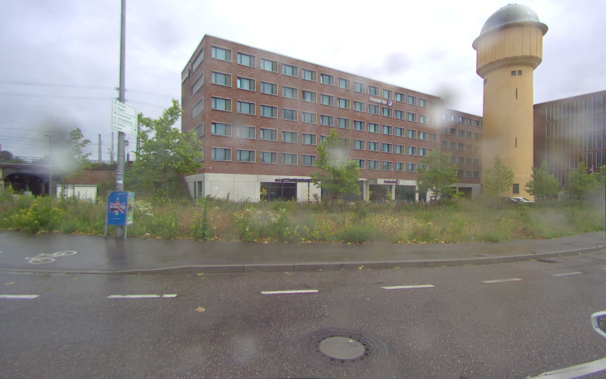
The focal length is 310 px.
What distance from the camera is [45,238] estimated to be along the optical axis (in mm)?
9296

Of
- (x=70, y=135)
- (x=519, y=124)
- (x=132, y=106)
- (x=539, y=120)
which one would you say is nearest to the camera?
(x=132, y=106)

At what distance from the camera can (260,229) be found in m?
8.98

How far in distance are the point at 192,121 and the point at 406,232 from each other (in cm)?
3869

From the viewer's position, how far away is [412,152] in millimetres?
58250

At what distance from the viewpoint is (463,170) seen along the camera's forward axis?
7430 cm

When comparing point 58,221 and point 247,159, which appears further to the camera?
point 247,159

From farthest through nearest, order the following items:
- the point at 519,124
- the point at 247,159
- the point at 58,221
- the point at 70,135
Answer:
the point at 519,124
the point at 247,159
the point at 70,135
the point at 58,221

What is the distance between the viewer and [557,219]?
16.0m

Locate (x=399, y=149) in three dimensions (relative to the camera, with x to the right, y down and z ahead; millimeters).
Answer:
(17194, -7328, 56562)

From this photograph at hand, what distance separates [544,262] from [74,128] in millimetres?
25950

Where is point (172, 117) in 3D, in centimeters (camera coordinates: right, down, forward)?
(-763, -414, 1790)

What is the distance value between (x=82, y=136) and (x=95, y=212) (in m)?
14.8

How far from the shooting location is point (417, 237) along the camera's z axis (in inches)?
381

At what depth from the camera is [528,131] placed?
59.9 metres

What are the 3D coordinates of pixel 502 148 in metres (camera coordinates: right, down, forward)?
(38.07, -7.91, 59.88)

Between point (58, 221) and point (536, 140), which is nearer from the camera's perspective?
point (58, 221)

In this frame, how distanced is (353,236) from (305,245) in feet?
4.63

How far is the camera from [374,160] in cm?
5301

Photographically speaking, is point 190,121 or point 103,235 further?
point 190,121

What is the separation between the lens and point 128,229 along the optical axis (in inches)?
342

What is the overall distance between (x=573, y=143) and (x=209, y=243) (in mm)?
78790

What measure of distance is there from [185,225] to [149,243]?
1.08 metres
